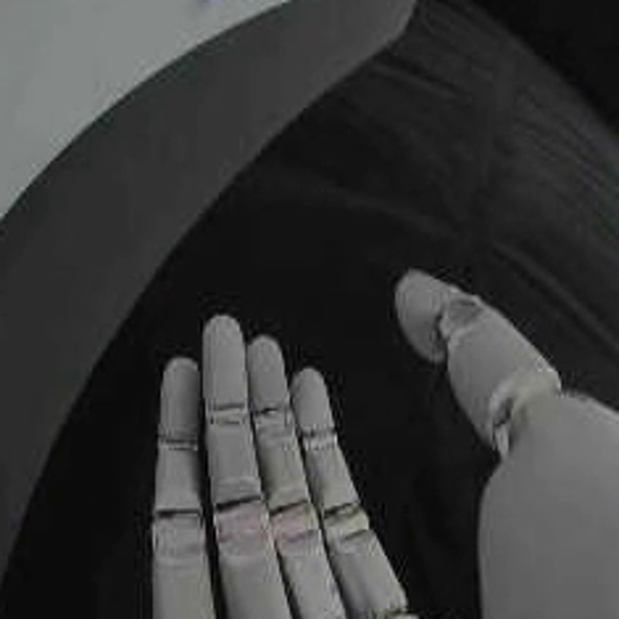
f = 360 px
Question: Could you estimate how far the spot at pixel (296,188) is from the camera?
Answer: Approx. 0.855 m

Question: distance the spot at pixel (196,159) and the spot at pixel (183,164)
Answer: Approx. 0.017 m

Question: Distance from camera: which is greater, the spot at pixel (478,238) or the spot at pixel (196,159)?
Answer: The spot at pixel (478,238)

Question: Camera distance of the spot at pixel (414,85)?
Answer: Approx. 1.271 m

